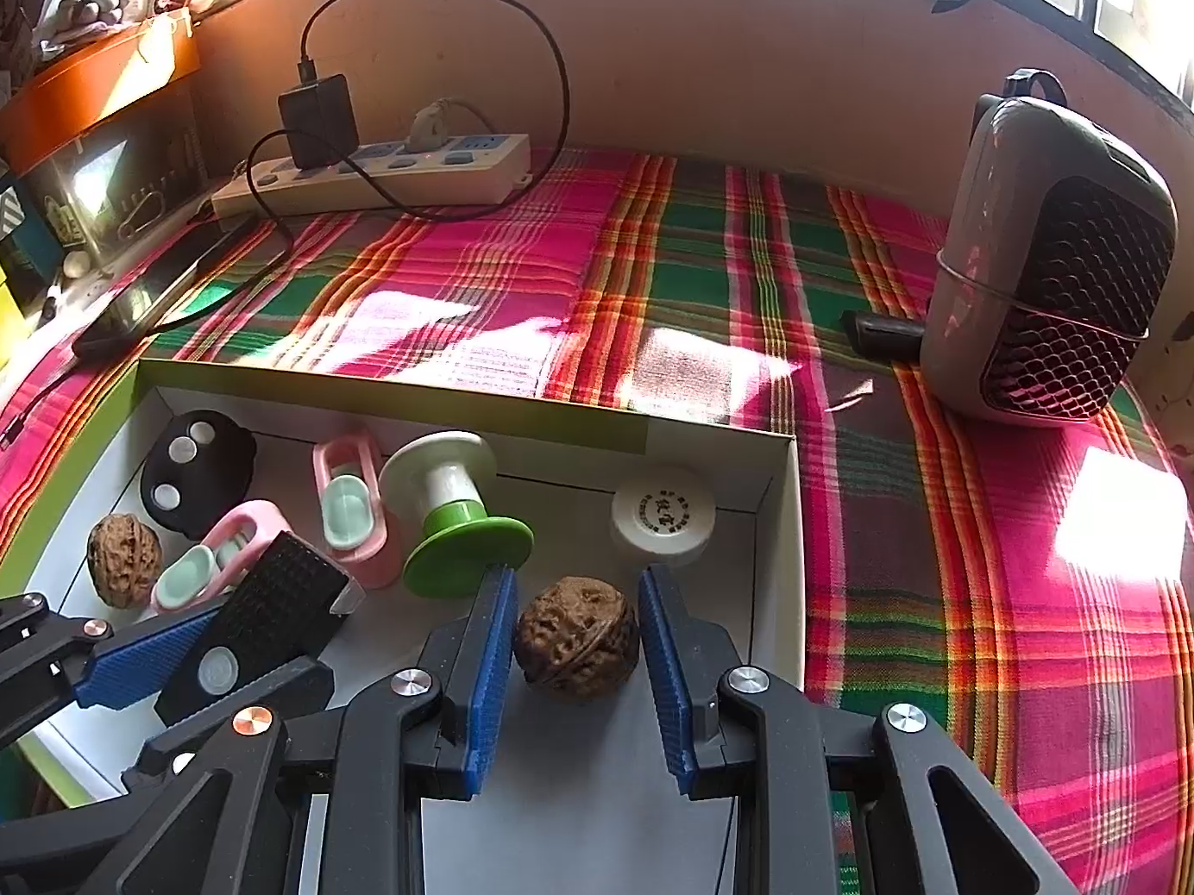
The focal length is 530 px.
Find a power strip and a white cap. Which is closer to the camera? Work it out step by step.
Power strip: pixel (473, 170), depth ≈ 28.4 cm
White cap: pixel (664, 509), depth ≈ 13.3 cm
Compare the depths: 13.3 < 28.4
Closer: white cap
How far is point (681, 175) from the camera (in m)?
0.331
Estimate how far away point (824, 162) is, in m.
0.328
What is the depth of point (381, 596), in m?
0.138
